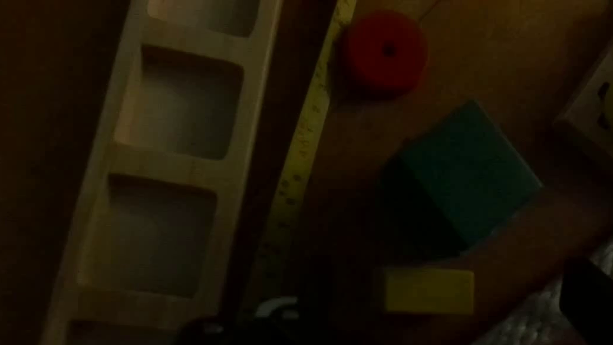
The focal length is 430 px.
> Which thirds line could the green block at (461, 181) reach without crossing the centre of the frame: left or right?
right
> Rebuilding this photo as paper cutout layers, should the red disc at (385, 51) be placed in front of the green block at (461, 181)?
no
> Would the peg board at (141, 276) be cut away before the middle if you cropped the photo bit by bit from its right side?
no
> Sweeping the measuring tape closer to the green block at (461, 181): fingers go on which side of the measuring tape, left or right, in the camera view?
left
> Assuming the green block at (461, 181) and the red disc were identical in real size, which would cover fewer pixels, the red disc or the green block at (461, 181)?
the red disc
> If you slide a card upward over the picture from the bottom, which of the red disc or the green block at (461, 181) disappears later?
the red disc
